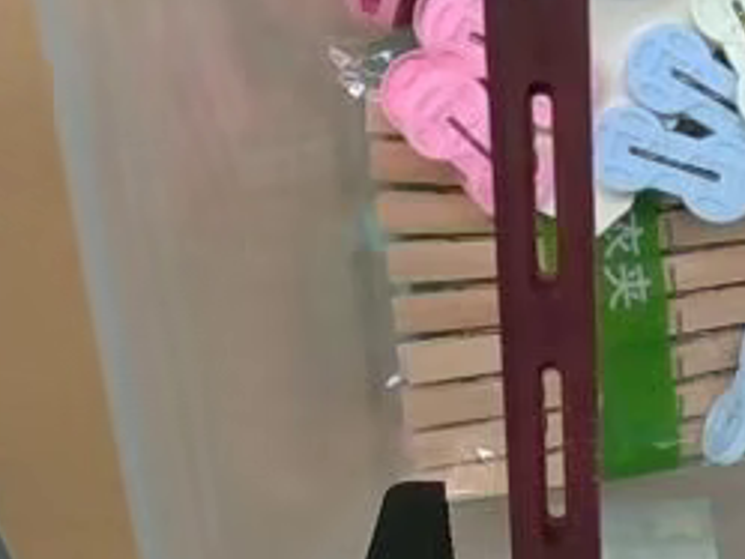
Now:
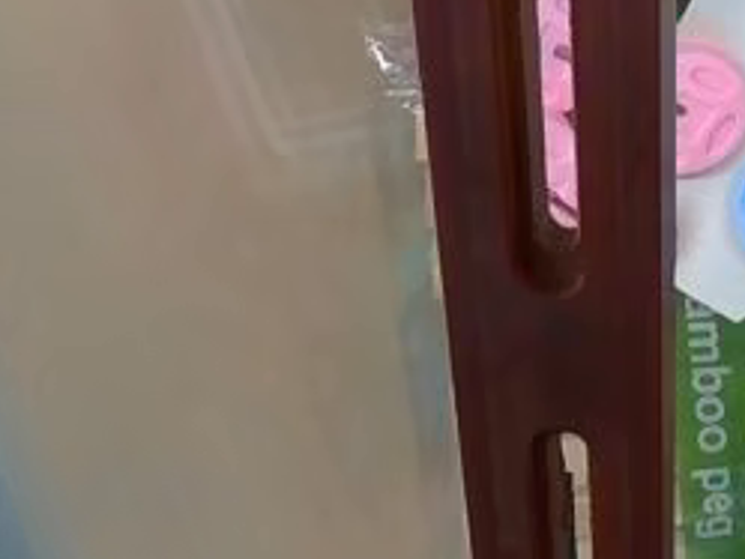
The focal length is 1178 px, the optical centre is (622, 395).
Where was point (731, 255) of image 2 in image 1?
hidden
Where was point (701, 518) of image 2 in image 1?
hidden
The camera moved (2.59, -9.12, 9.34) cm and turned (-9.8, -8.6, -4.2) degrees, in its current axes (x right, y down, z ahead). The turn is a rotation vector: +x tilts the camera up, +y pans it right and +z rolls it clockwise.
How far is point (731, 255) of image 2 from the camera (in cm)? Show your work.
Match in image 1: hidden, so can't triangulate
Estimated depth ≈ 23.9 cm
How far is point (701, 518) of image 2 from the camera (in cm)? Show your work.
Match in image 1: hidden, so can't triangulate
Estimated depth ≈ 28.1 cm
